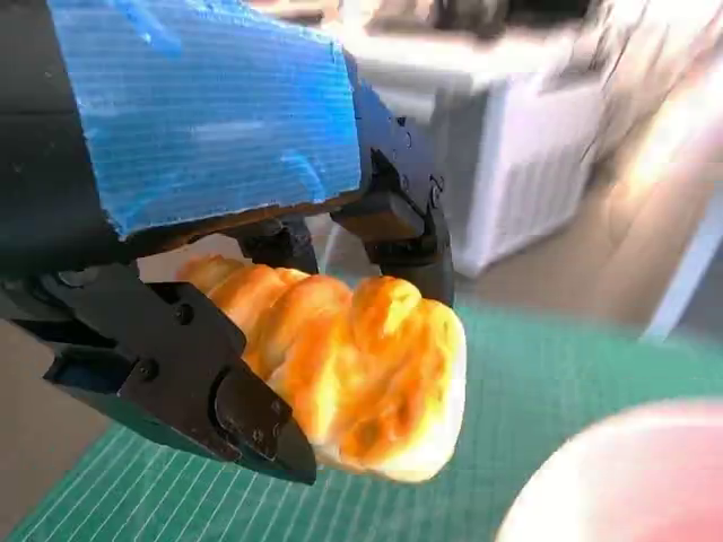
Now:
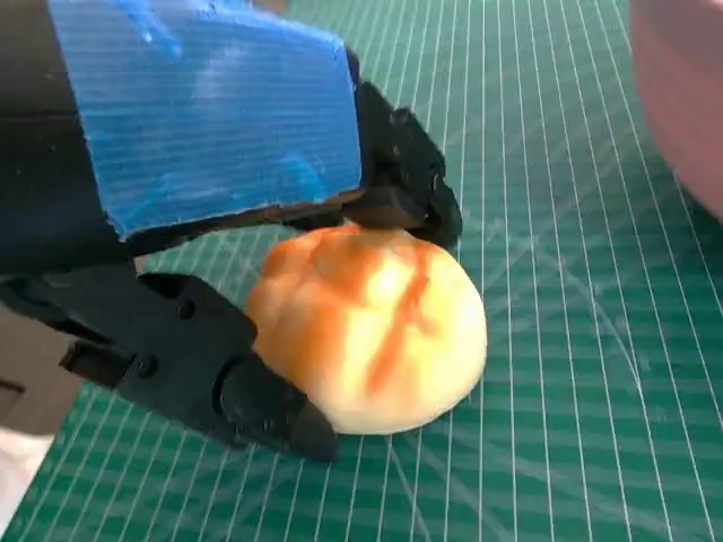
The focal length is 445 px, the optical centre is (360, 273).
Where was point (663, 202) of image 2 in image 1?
out of view
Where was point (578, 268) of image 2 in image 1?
out of view
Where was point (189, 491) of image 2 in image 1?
out of view
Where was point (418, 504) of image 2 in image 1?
out of view
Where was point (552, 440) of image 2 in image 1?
out of view
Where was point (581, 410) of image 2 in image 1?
out of view
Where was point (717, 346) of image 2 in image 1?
out of view
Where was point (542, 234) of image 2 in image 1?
out of view
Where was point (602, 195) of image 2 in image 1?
out of view
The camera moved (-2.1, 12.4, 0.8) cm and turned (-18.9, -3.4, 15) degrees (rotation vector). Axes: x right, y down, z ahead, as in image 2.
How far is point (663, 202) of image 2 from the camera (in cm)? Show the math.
In image 1: out of view, so can't triangulate
Depth by eye ≈ 16.9 cm
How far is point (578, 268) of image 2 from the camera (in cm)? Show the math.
In image 1: out of view, so can't triangulate
Depth by eye ≈ 16.1 cm
